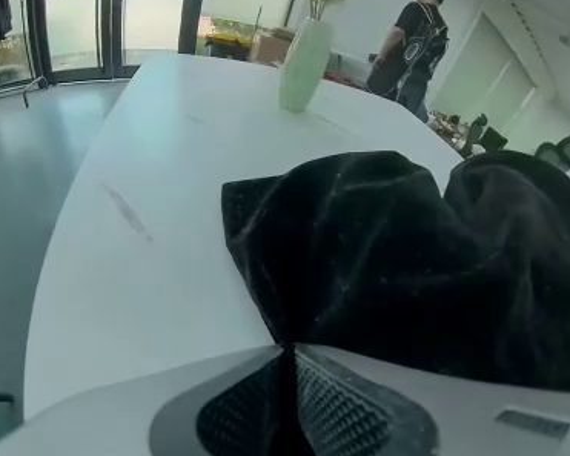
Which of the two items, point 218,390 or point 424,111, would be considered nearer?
point 218,390

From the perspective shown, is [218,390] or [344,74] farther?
[344,74]

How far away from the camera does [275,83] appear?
15.71 inches

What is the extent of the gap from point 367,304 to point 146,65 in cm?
48.2

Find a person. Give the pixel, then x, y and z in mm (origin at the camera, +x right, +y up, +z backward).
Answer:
[421, 33], at (1022, 1476, -1290)

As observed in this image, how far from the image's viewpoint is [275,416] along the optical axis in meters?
0.090

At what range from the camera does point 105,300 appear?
10.0cm

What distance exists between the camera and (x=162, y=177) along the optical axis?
16.6 cm

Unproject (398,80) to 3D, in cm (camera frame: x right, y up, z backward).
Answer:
(92.0, 120.6, -159.6)

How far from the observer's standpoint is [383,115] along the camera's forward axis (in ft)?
1.551

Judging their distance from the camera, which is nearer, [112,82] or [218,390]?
[218,390]

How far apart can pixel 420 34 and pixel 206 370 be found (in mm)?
2214

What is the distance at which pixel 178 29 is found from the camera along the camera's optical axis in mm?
1826

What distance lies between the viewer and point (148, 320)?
0.101m

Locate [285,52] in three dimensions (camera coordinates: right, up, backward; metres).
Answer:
(-0.003, 1.594, -1.824)

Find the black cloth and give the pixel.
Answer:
(444,255)

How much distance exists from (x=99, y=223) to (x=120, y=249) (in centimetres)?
2.7

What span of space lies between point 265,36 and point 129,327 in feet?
7.663

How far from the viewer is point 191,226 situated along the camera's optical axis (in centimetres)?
14.5
